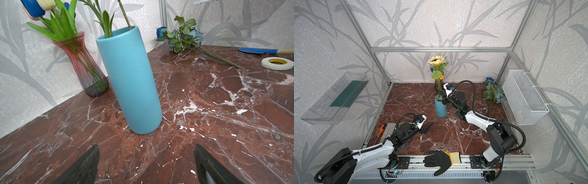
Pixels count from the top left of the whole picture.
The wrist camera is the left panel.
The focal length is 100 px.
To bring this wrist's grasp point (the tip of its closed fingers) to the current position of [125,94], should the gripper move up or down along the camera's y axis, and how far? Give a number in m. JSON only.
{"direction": "up", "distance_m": 0.046}

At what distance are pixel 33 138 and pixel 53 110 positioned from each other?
0.119 m

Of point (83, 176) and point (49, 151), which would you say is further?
point (49, 151)

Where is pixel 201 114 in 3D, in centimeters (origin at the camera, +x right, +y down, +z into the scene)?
(14.8, 5.7, 27.6)

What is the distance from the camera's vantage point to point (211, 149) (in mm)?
211

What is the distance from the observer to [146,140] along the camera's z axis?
10.03 inches

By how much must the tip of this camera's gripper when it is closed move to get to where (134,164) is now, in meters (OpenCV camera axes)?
(-0.025, 0.095, 0.126)

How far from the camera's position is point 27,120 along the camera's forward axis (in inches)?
16.99

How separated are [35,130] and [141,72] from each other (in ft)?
1.495

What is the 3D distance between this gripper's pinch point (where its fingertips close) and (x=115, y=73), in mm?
124

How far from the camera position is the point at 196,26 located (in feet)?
2.112

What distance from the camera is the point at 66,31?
0.300 metres

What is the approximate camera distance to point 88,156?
0.077 m

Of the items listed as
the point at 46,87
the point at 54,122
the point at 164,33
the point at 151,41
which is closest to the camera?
the point at 54,122

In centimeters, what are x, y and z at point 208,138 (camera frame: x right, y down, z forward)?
(13.8, 9.7, 22.8)

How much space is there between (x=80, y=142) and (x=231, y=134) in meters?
0.380

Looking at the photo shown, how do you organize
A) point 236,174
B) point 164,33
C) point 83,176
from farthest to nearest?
1. point 164,33
2. point 236,174
3. point 83,176

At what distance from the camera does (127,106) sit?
21.4cm

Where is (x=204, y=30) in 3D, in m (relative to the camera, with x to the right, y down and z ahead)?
(0.352, -0.346, 0.628)

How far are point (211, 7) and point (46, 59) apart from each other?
829 millimetres

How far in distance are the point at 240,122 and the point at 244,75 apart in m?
0.198

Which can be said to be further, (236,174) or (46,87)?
(46,87)

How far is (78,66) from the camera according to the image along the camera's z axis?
0.376m

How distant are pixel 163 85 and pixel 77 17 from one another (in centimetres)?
46.5

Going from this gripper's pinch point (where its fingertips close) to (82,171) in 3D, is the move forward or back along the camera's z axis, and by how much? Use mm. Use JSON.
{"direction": "back", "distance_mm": 24}

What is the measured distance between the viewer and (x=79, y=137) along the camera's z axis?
301mm

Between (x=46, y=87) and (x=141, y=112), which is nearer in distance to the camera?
(x=141, y=112)
